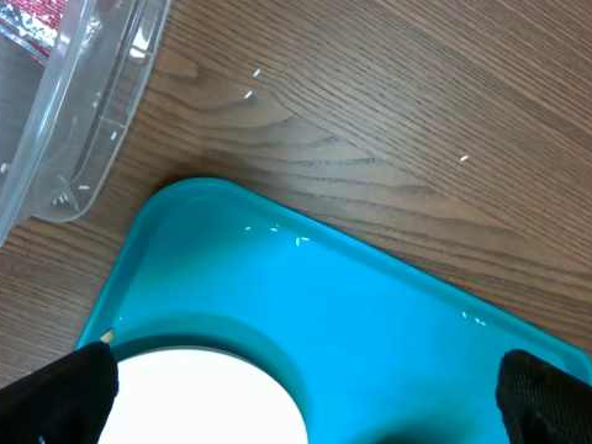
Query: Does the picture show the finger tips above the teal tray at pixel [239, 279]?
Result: No.
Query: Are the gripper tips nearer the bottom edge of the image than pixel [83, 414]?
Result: No.
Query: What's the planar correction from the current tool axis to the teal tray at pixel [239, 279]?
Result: Left: 1.9 inches; down: 3.5 inches.
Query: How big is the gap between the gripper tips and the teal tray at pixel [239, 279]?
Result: 7.8 inches.
